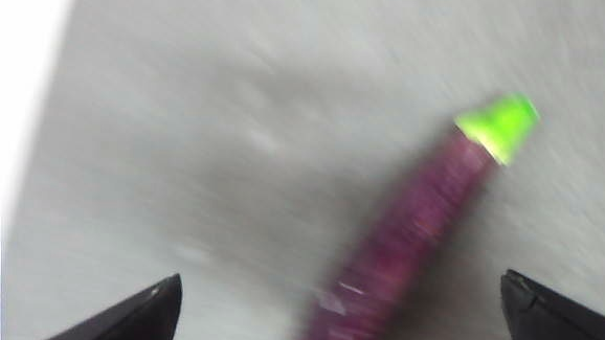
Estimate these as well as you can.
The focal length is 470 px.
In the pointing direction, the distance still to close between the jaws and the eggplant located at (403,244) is 0.09 m.
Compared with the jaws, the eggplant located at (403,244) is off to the right.
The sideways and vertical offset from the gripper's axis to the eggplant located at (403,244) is 0.03 m right and 0.03 m down.
